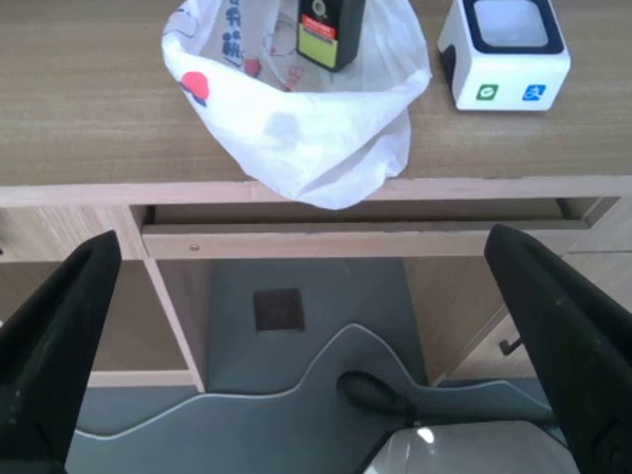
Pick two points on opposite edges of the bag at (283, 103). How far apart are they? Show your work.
True size ~ 19.2 cm
Edges: (191, 103), (408, 103)
Size in the image = 408 - 191 = 217 px
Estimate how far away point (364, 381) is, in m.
1.033
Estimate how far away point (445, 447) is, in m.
0.972
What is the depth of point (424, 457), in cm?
95.5
